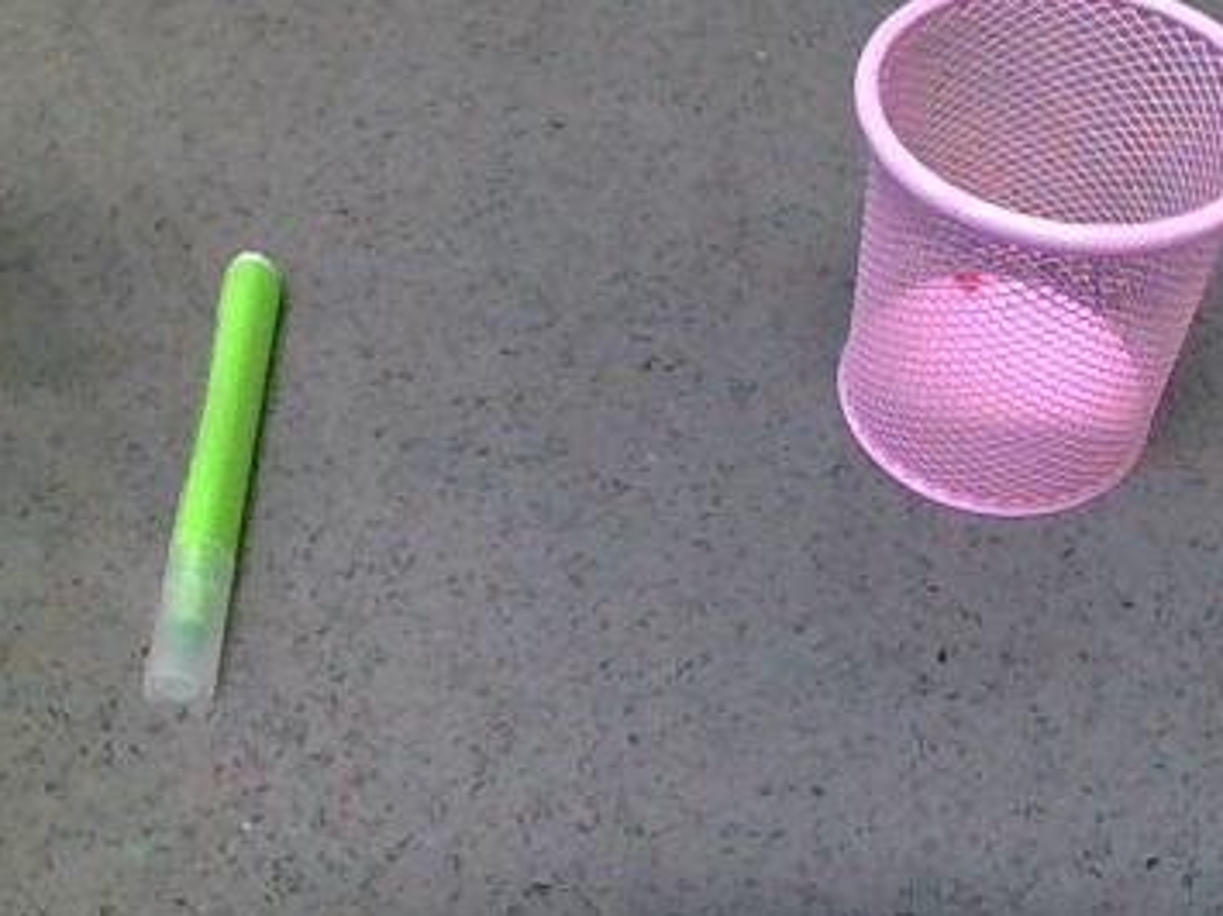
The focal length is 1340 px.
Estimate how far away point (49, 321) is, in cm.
37.4
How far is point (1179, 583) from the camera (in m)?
0.33
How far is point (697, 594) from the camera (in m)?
0.32
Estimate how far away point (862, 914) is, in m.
0.28
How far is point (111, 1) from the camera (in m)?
0.47
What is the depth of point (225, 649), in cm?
30.9
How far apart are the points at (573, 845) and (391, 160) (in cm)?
23.1
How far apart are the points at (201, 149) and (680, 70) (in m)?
0.16
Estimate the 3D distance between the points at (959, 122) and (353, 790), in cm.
21.7
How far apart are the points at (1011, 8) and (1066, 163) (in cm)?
5.1
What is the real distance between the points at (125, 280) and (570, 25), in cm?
17.2
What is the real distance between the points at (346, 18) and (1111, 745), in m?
0.34
